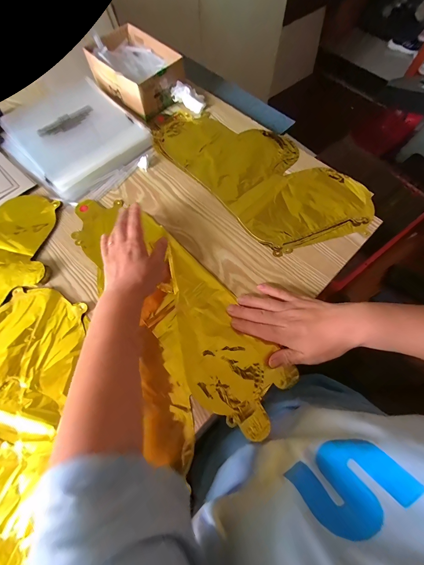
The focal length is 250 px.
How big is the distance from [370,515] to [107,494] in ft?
0.589

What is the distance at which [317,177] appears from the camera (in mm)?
459

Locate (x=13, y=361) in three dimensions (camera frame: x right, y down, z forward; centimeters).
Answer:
(-28.0, 11.1, 35.1)

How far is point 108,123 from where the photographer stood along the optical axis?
0.513 meters

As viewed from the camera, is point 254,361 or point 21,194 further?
point 21,194

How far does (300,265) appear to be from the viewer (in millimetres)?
401

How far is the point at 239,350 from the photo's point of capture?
13.79 inches

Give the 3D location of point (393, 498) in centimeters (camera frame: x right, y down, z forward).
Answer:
(12.5, 14.8, 16.9)

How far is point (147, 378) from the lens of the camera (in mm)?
346

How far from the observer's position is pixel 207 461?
0.415 m

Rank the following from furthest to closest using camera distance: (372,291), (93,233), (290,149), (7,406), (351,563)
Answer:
(372,291), (290,149), (93,233), (7,406), (351,563)

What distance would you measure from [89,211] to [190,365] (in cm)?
32.7

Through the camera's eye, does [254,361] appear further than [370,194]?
No

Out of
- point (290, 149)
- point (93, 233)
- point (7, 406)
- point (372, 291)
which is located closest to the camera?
point (7, 406)

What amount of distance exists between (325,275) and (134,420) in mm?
331

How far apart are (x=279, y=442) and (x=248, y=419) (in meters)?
0.046

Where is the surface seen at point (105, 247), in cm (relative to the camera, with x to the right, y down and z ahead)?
(-16.2, -5.3, 37.9)

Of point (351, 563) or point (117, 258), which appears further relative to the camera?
point (117, 258)

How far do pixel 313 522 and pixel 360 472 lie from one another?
0.174 ft

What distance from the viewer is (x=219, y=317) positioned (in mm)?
366

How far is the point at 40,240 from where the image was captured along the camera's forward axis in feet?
1.390

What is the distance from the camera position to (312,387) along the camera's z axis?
0.431 meters

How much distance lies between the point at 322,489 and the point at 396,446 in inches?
2.54
